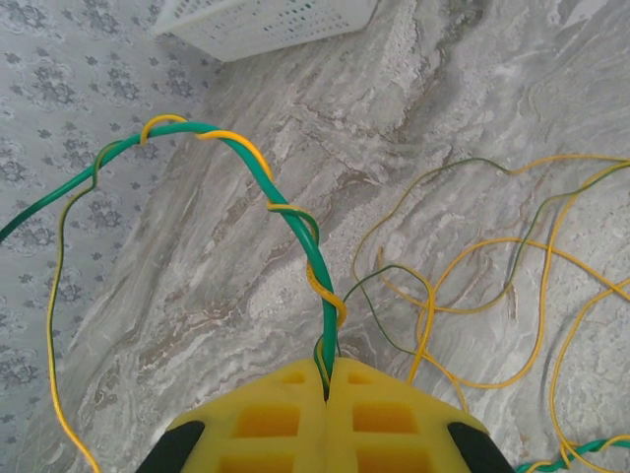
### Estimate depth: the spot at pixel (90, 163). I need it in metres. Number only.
0.525

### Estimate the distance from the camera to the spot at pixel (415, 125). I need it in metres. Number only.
0.339

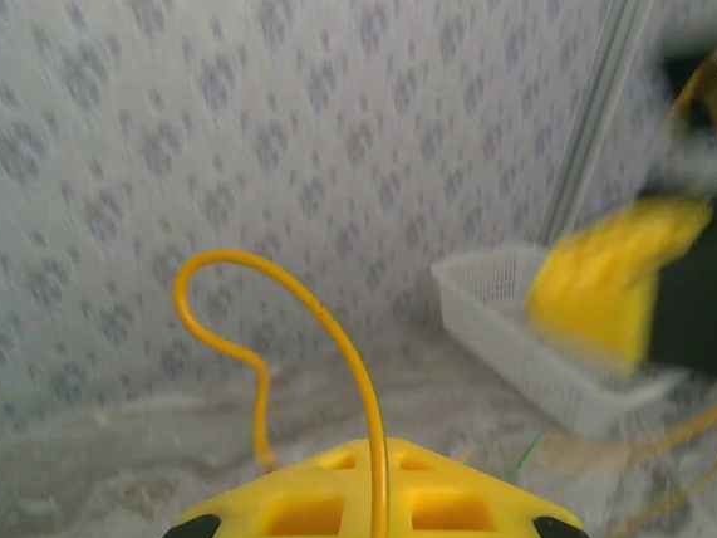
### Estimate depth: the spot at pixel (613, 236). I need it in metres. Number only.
0.183

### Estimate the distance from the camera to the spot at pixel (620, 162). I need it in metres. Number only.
0.783

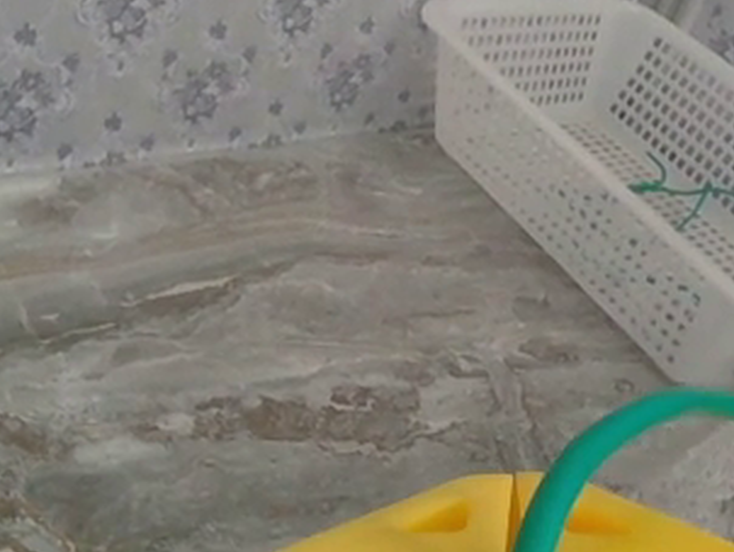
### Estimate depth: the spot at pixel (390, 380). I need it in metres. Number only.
0.535

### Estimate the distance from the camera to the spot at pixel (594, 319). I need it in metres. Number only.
0.622

